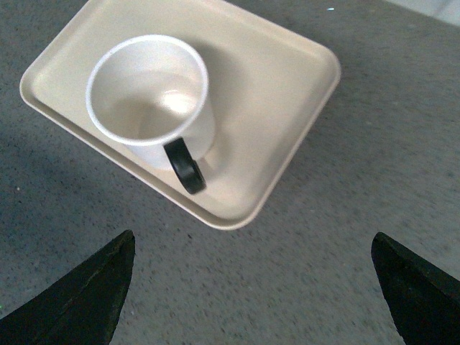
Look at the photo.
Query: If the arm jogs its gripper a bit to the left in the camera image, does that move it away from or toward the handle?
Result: toward
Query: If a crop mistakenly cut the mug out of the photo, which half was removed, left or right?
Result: left
